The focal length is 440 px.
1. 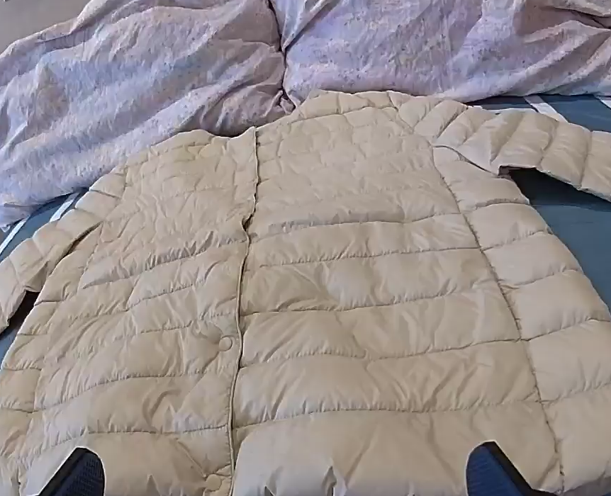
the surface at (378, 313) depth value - 28.5 centimeters.
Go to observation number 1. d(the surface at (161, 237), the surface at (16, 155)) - 50.0 centimeters.
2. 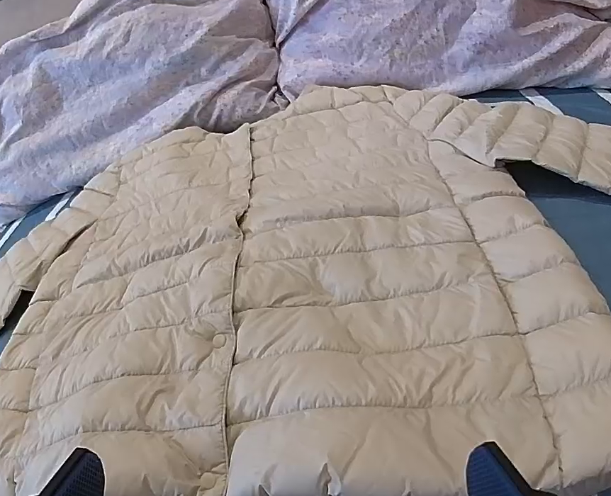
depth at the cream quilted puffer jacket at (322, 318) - 28.3 centimeters.
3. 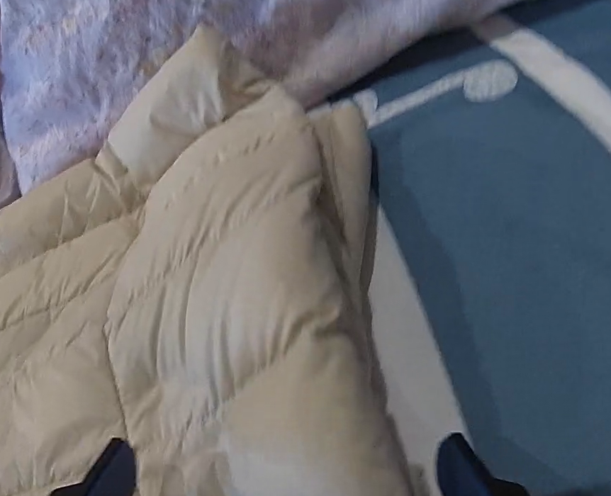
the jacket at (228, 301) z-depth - 13.1 centimeters.
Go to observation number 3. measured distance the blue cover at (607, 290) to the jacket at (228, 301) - 12.6 centimeters.
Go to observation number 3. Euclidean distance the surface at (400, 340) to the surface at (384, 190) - 7.2 centimeters.
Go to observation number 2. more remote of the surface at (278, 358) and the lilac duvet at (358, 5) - The lilac duvet at (358, 5).
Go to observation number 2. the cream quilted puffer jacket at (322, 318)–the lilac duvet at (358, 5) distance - 47.8 centimeters.
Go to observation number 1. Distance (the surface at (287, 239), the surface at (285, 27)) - 42.5 centimeters.
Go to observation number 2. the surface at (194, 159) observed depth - 53.0 centimeters.
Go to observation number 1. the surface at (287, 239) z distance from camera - 36.8 centimeters.
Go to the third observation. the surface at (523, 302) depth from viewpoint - 13.6 centimeters.
